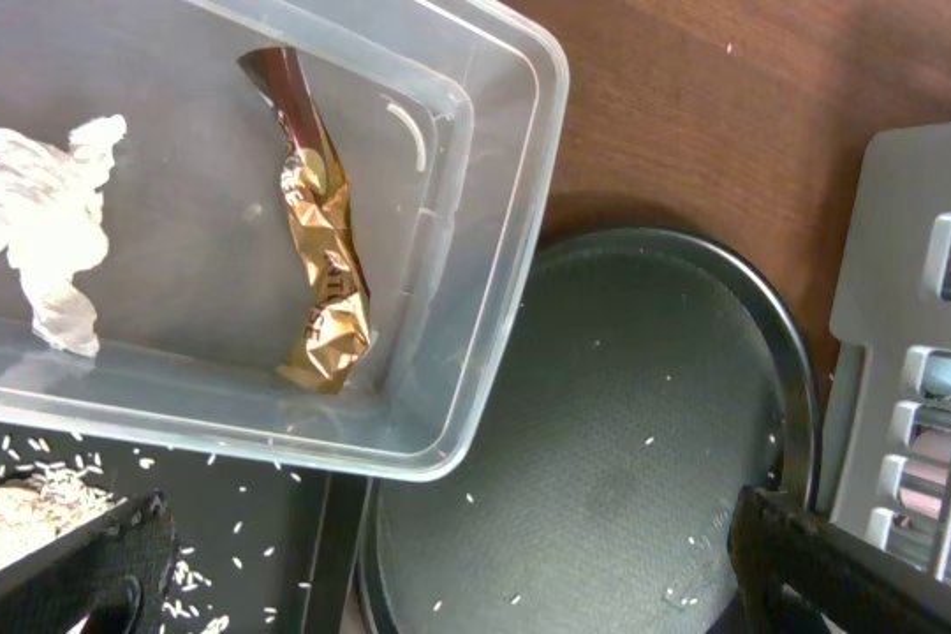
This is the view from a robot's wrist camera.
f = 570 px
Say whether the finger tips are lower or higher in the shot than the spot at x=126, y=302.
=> lower
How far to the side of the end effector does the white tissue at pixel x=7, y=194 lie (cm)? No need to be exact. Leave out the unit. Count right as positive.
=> -17
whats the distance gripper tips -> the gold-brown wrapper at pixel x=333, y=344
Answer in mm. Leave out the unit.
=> 192
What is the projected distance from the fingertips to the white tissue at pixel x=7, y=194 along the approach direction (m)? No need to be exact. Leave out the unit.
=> 0.14
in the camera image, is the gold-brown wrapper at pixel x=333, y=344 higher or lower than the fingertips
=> higher
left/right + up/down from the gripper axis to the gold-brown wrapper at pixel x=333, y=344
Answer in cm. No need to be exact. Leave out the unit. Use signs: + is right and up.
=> -6, -6
